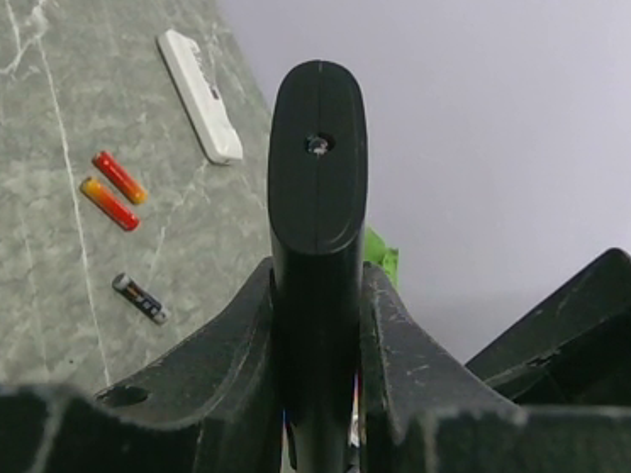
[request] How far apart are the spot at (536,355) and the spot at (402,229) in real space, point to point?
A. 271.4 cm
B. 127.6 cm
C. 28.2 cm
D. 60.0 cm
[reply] D
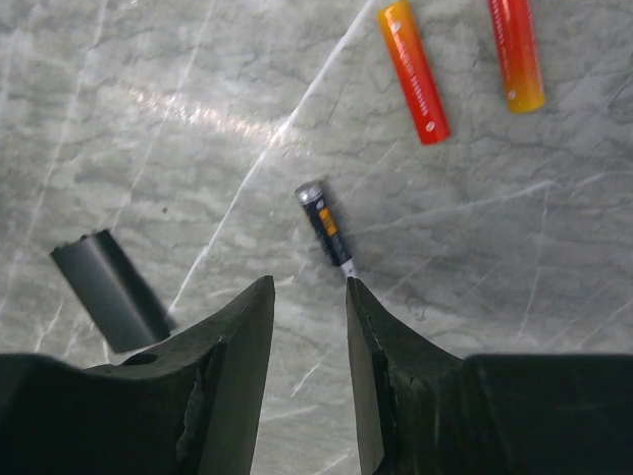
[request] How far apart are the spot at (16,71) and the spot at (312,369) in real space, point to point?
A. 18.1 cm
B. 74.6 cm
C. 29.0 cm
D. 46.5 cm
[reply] A
